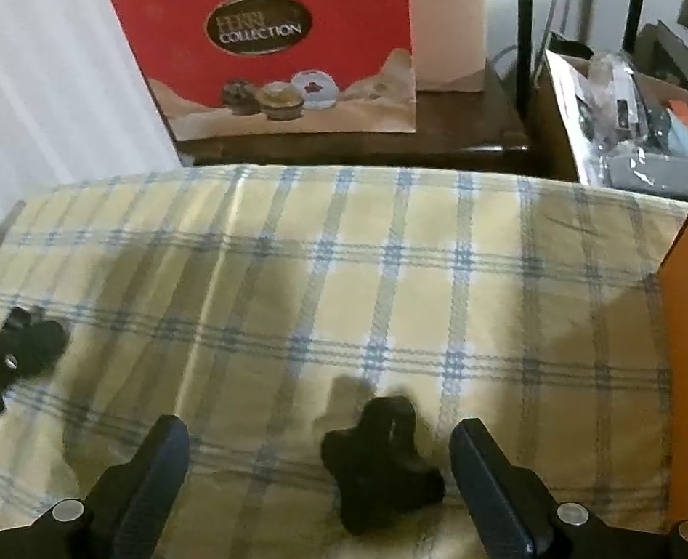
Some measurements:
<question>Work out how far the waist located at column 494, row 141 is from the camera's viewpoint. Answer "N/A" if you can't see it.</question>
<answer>N/A</answer>
<question>Out of the surface at column 556, row 459 and the surface at column 93, row 170, which is closer in?</question>
<answer>It looks like the surface at column 556, row 459 is nearer.</answer>
<question>How far away does the red gift bag located at column 271, row 38 sit from the point where this was shot? Answer "N/A" if you can't see it.</question>
<answer>Approximately 16.8 inches.</answer>
